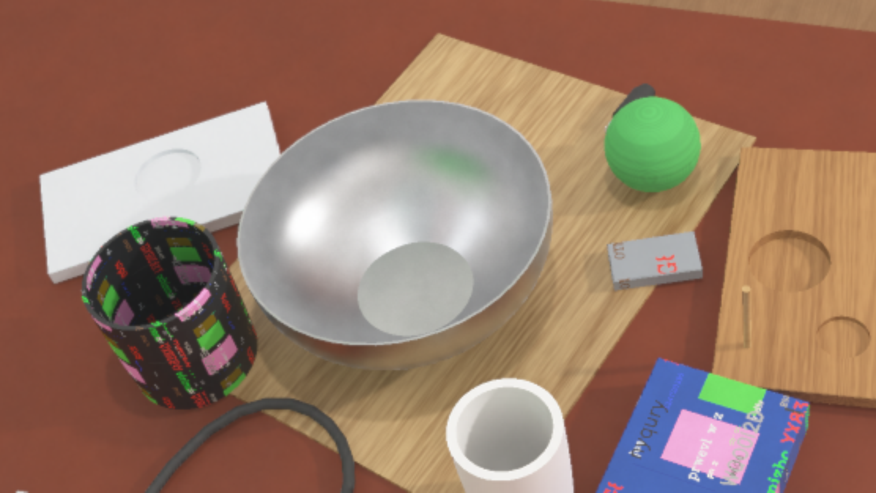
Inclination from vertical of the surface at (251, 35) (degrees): 90
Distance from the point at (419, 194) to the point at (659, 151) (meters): 0.150
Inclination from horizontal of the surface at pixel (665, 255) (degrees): 0
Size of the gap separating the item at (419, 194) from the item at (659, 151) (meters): 0.050
